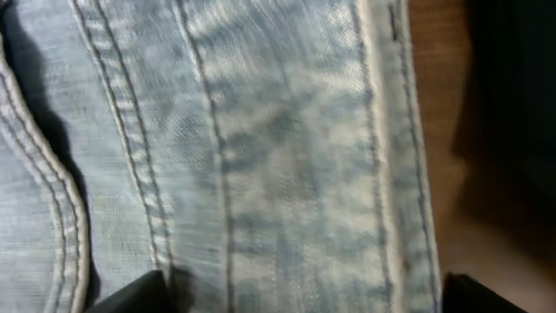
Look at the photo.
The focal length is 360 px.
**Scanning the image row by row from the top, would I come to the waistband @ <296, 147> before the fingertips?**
Yes

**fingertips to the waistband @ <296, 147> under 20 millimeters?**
No

